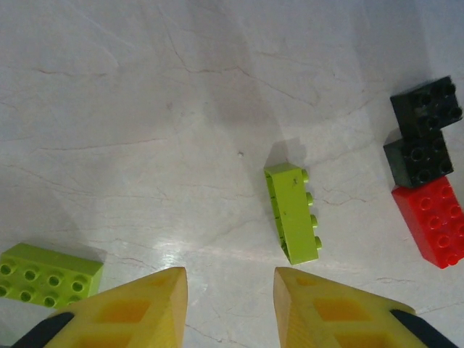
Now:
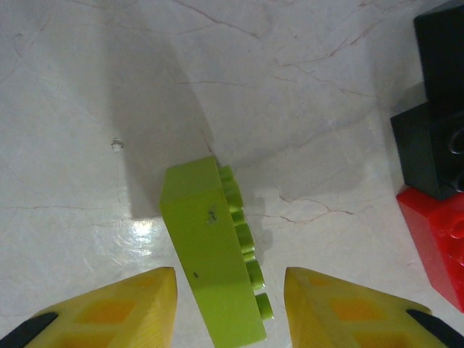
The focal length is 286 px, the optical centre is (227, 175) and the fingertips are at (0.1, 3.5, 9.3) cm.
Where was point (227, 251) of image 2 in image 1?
[301, 202]
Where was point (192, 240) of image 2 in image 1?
[284, 194]
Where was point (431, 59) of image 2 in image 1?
[400, 116]
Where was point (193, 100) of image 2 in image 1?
[280, 133]
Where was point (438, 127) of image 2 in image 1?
[404, 148]
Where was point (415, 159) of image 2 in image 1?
[397, 167]
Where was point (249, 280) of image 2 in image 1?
[311, 223]
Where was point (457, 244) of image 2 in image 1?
[426, 214]
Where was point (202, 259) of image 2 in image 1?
[288, 205]
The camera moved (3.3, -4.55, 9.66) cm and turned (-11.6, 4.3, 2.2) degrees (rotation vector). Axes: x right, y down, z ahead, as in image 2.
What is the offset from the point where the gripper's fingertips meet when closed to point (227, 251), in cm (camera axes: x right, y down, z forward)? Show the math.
Match in image 1: (301, 202)
Lens distortion: small
Corrected for the turn = (301, 202) rotated by (11.6, -4.3, -2.2) degrees = (278, 141)
Disparity in y = 141 - 251 = -110 px
Pixels from centre = 141 - 175 = -34 px
Depth = (focal length * move down - pixels from centre * move ahead) / disparity = (286 * (-4.55) - (-34) * 9.66) / (-110) = (-1301.3 - (-328.44)) / (-110) = -972.86 / (-110) = 8.8 cm
Right of the camera = (x - centre x) * depth / focal length = (227 - 227) * 8.8 / 286 = 0.0 cm
Down from the camera = (y - centre y) * depth / focal length = (251 - 175) * 8.8 / 286 = 2.3 cm
From the fingertips = (right, down, depth) - fingertips = (0.0, 2.3, 8.8) - (0.1, 3.5, 9.3) = (-0.1, -1.2, -0.5) cm
Is that point where the fingertips would close? maybe
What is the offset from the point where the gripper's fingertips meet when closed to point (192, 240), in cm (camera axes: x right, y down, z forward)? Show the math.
Match in image 1: (284, 194)
Lens distortion: small
Corrected for the turn = (284, 194) rotated by (11.6, -4.3, -2.2) degrees = (262, 134)
Disparity in y = 134 - 240 = -106 px
Pixels from centre = 134 - 175 = -41 px
Depth = (focal length * move down - pixels from centre * move ahead) / disparity = (286 * (-4.55) - (-41) * 9.66) / (-106) = (-1301.3 - (-396.06)) / (-106) = -905.24 / (-106) = 8.5 cm
Right of the camera = (x - centre x) * depth / focal length = (192 - 227) * 8.5 / 286 = -1.0 cm
Down from the camera = (y - centre y) * depth / focal length = (240 - 175) * 8.5 / 286 = 1.9 cm
From the fingertips = (right, down, depth) - fingertips = (-1.0, 1.9, 8.5) - (0.1, 3.5, 9.3) = (-1.1, -1.6, -0.8) cm
Is that point where the fingertips would close? maybe
